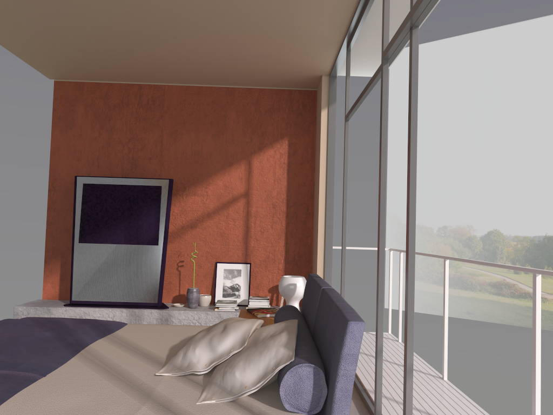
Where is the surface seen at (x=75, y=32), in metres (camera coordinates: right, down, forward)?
(-2.00, -1.74, 4.77)

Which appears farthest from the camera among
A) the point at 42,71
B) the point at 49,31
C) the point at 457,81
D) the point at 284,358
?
the point at 457,81

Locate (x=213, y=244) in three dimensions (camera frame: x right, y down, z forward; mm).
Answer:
(-824, 485, 6276)

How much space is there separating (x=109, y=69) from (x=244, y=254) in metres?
2.85

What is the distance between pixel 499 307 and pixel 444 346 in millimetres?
18272

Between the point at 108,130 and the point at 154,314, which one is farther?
the point at 108,130

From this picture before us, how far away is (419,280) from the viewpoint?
22264 mm

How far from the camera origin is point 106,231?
229 inches

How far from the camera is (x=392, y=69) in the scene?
23.7 meters

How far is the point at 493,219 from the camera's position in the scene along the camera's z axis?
805 inches

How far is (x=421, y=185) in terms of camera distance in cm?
2249

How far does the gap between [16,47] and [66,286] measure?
2.93 metres

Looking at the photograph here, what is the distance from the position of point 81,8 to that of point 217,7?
122 cm

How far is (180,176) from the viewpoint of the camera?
6.31m

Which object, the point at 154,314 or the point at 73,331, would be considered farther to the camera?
the point at 154,314

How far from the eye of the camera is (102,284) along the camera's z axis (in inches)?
226

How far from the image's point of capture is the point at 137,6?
417 cm

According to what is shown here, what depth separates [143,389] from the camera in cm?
201

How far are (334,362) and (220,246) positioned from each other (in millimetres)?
4582

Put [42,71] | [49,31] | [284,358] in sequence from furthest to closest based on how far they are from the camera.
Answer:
[42,71]
[49,31]
[284,358]

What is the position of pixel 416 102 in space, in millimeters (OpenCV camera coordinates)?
(750, -562, 2564)

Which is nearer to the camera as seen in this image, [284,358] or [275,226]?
[284,358]

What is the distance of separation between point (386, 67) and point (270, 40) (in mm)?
2043
